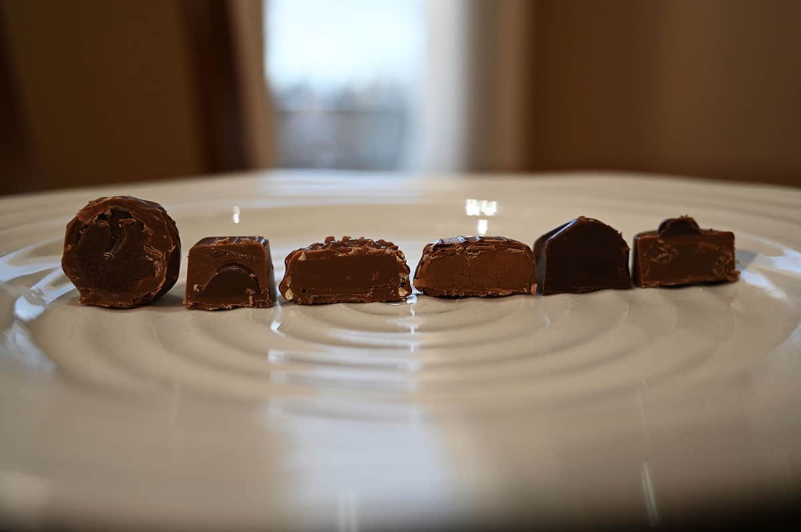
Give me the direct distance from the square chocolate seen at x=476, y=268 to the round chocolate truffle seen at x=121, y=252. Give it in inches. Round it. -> About 3 inches, straight-line.
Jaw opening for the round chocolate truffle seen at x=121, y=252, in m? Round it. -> About 0.03 metres across.
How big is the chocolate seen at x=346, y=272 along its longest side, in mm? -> Roughly 29 millimetres.
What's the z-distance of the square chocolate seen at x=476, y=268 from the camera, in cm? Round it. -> That's 23 centimetres.
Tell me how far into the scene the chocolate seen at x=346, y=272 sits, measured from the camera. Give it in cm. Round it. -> I'd estimate 23 centimetres.
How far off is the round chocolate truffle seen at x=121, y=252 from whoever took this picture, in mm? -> About 227 millimetres.
